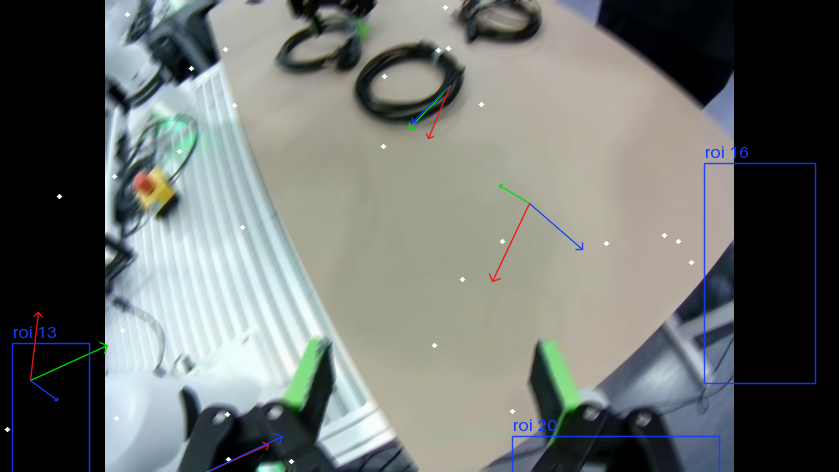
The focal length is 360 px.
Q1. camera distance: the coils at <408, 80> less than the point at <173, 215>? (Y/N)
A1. Y

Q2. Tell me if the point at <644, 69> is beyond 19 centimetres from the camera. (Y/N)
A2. Y

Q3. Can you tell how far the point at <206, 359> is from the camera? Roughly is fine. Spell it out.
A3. Forty-eight centimetres

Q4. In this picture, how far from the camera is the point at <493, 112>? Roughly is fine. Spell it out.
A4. Forty-four centimetres

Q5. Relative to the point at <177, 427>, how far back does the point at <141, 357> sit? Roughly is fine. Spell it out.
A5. Twenty-six centimetres

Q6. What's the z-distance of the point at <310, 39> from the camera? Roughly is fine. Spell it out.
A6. Fifty-seven centimetres

